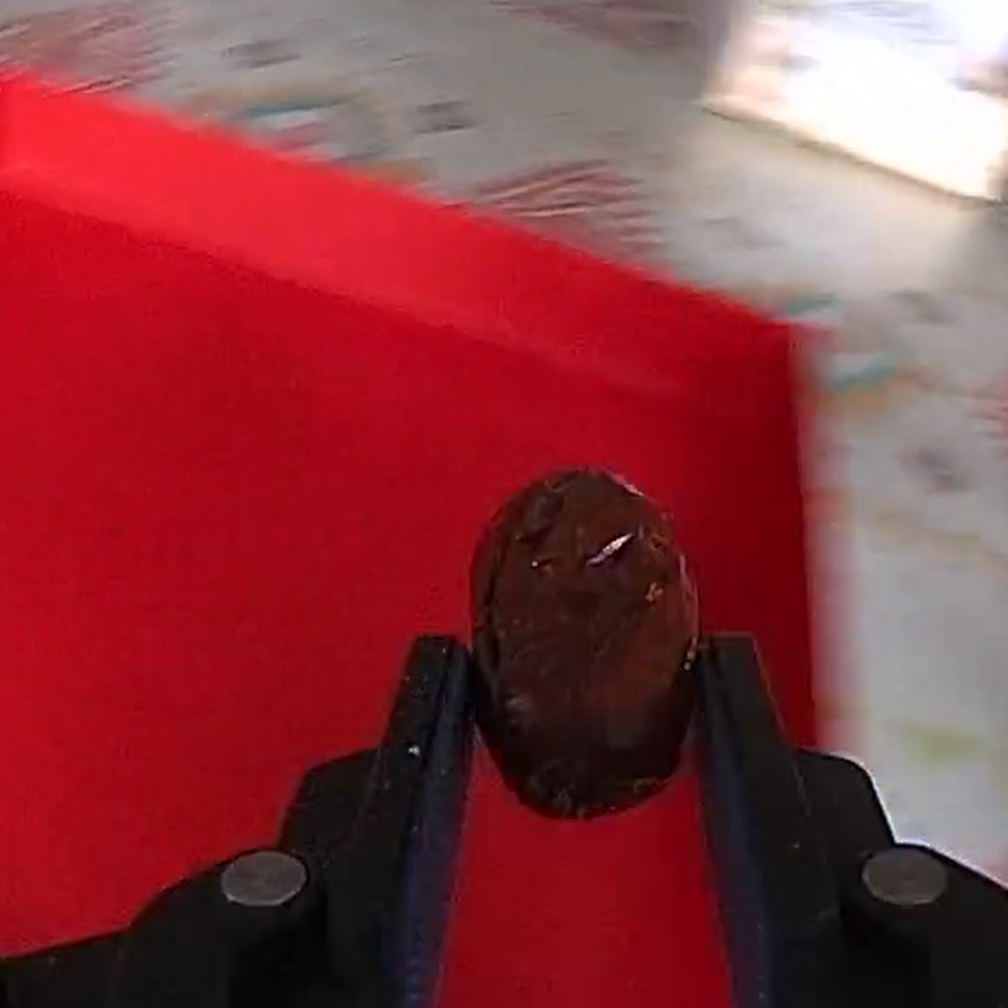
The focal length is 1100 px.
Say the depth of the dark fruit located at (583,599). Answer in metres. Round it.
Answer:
about 0.12m
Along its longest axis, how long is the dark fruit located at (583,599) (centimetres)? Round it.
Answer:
about 4cm
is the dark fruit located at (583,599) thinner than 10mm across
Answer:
no
